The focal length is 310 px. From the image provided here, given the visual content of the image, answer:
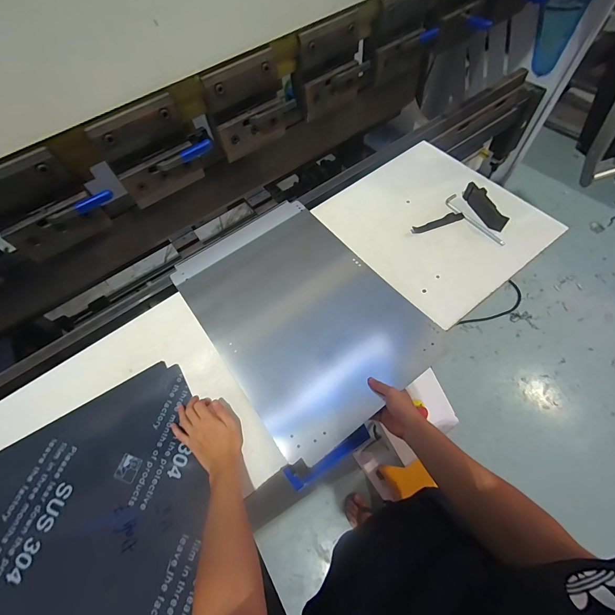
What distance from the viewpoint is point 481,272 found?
754 mm

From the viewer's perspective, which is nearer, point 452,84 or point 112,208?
point 112,208

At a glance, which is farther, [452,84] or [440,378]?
[452,84]

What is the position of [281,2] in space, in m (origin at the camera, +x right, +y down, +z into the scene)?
(-0.045, -0.534, 0.549)

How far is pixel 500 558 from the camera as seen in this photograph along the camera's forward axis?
16.11 inches

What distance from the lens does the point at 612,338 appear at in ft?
4.996

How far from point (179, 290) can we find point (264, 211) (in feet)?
1.092

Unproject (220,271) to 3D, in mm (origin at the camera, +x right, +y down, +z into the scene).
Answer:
(-246, -101, 874)

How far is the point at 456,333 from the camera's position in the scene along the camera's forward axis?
160.7cm

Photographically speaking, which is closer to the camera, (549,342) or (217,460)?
(217,460)

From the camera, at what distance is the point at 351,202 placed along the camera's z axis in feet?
3.042

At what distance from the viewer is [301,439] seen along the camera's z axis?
1.963 ft

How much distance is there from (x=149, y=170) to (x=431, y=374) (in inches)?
31.77

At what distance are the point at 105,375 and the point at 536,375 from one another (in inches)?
69.90

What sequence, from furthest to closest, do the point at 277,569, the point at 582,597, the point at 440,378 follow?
the point at 440,378, the point at 277,569, the point at 582,597

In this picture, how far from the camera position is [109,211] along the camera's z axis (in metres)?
0.602

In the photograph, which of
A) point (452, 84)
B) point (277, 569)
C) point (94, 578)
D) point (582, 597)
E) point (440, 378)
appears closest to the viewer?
point (582, 597)

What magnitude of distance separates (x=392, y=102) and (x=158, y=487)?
3.547 feet

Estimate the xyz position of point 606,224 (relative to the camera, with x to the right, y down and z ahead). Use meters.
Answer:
(1.791, -0.493, 1.848)

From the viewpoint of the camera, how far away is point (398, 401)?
1.877 feet

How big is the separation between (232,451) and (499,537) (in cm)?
43.3

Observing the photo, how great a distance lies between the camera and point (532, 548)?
388mm

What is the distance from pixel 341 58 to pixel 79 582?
1126 mm
